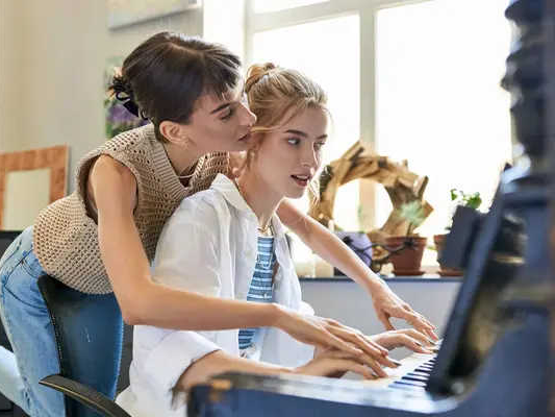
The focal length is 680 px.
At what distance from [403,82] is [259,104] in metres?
1.51

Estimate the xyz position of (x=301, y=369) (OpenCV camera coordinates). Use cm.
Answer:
(3, 17, 73)

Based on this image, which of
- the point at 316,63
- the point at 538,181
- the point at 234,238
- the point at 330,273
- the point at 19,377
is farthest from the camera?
the point at 316,63

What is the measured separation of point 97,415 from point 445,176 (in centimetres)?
174

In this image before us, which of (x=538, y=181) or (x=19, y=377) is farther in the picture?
(x=19, y=377)

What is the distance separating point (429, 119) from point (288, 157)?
1.51 metres

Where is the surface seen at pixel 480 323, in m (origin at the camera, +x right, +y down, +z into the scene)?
(0.12, 0.07, 0.40)

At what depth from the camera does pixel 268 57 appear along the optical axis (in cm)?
304

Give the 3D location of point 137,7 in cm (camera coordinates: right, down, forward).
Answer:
(-61, -88, 296)

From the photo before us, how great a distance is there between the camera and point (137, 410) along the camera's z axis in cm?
104

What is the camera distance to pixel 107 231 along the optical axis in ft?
3.51

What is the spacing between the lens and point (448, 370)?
41 cm

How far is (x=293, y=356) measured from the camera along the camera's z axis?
4.27 ft

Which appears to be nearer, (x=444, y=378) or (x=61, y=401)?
(x=444, y=378)

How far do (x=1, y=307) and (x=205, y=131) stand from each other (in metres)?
0.70

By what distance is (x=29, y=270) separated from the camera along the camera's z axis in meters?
1.48

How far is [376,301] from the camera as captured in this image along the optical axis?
1.31 metres

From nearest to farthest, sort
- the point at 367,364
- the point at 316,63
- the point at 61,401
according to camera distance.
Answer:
the point at 367,364, the point at 61,401, the point at 316,63

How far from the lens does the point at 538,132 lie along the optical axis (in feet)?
1.02

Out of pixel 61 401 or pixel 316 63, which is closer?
pixel 61 401

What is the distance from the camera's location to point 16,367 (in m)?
1.79

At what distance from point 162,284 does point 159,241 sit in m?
0.14

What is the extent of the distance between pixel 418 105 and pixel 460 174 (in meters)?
0.33
